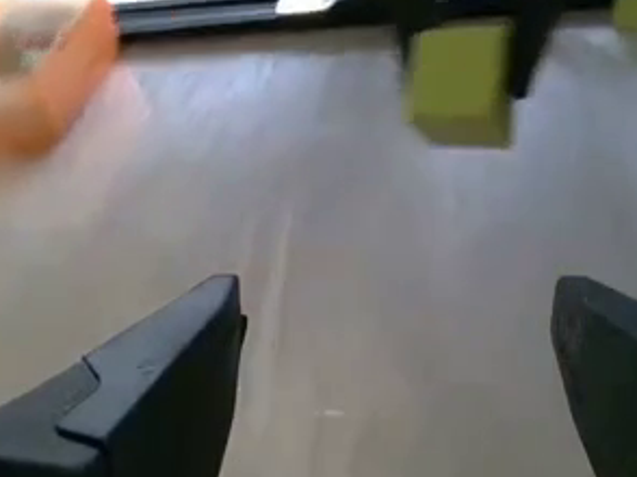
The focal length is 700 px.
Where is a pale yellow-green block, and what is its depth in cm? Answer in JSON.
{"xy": [456, 96], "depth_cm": 21.9}
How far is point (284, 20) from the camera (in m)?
0.64
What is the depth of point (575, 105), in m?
0.49
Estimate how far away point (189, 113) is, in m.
0.56
